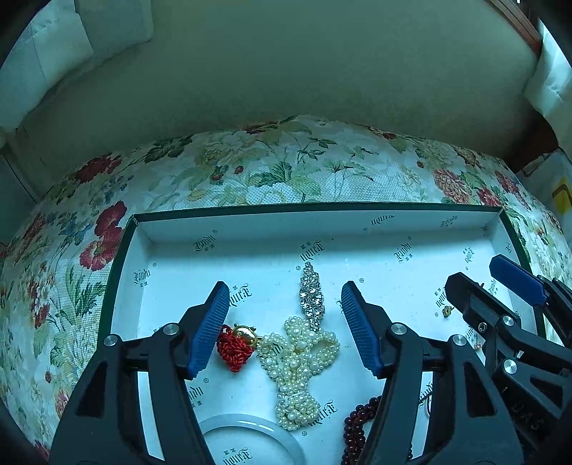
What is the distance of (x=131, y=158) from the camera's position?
25.5 centimetres

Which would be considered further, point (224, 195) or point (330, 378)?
point (224, 195)

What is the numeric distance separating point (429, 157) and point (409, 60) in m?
0.172

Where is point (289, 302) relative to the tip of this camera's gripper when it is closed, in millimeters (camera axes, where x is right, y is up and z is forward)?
(3, -10, 2)

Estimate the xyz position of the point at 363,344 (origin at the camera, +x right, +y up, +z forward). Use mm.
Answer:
(33, -48, 80)

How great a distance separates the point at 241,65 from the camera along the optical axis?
238 mm

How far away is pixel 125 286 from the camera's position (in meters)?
0.113

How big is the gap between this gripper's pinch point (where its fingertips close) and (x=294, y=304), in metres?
0.012

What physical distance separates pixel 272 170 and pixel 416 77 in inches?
12.38

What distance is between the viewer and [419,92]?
0.911 ft

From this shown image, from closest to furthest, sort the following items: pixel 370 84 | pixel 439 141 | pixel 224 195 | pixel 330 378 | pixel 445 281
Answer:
pixel 330 378 < pixel 445 281 < pixel 224 195 < pixel 370 84 < pixel 439 141

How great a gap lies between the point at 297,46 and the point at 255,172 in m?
0.207

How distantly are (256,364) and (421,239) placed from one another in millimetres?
155

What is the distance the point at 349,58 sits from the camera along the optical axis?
241mm

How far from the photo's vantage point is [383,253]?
152mm

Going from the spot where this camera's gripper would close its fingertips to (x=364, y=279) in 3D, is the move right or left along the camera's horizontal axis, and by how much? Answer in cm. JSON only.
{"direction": "right", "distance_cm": 5.4}

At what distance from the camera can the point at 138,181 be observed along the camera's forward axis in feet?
0.737

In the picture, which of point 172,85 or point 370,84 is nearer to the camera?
point 172,85

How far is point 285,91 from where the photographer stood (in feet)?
0.908

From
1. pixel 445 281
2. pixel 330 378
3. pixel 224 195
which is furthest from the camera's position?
pixel 224 195

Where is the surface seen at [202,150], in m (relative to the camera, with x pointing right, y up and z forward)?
(-0.104, 0.101, 0.249)

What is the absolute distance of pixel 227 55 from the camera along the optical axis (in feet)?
0.730

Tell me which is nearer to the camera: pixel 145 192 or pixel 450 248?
pixel 450 248

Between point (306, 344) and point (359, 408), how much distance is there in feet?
0.171

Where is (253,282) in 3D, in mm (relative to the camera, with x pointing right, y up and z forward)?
(-21, -33, 140)

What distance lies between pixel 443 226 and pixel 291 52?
0.939 ft

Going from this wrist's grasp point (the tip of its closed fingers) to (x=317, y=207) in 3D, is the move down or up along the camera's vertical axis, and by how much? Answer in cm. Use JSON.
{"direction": "up", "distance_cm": 4.9}
